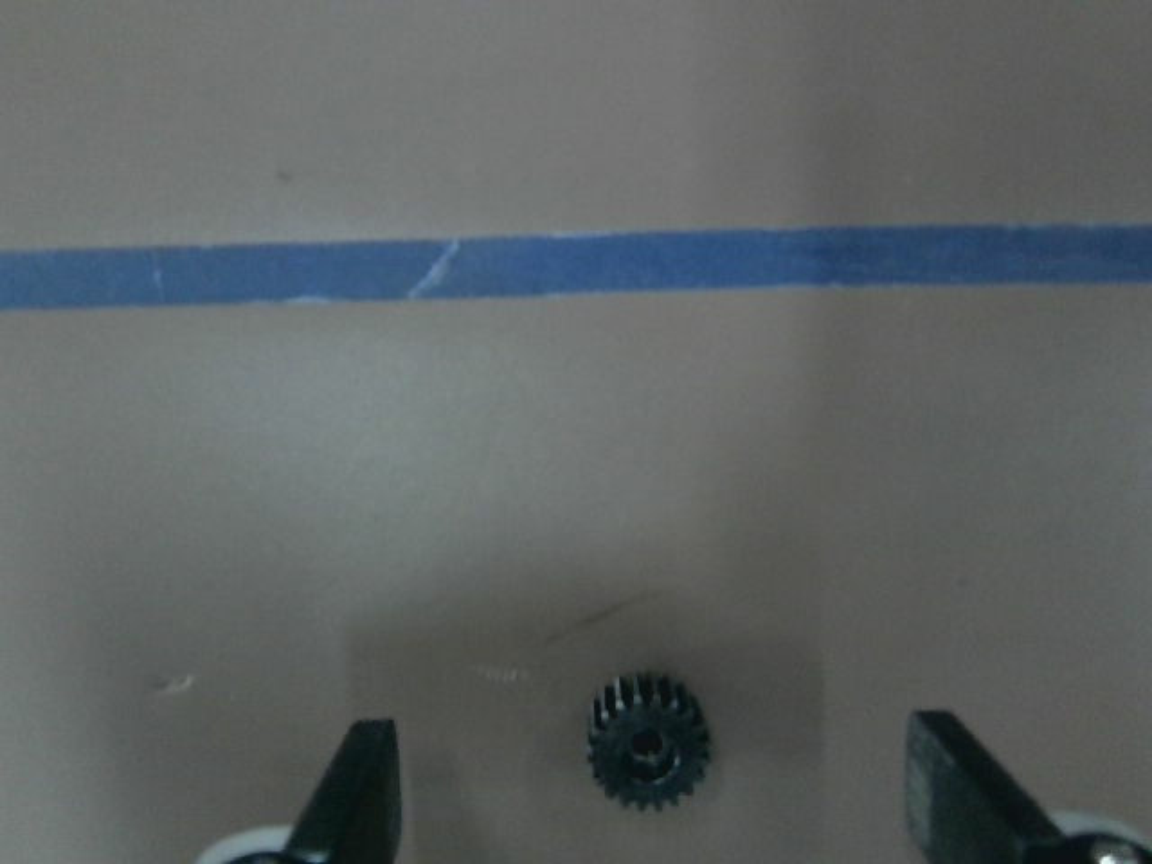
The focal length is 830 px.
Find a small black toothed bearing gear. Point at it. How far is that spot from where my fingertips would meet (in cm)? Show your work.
Where the fingertips would meet: at (645, 734), depth ≈ 16.0 cm
Small black toothed bearing gear: at (645, 724), depth ≈ 15.0 cm
Forward = object depth − fingertip depth = 15.0 − 16.0 = -1.0 cm
Right of the fingertips ≈ -0.1 cm
Down from the fingertips ≈ -0.6 cm
Straight-line distance = √(forward² + right² + down²) = √((-1.0)² + (-0.1)² + (-0.6)²) = 1.2 cm
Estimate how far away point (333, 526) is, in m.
0.15
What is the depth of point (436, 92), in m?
0.14
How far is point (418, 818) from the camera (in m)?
0.16
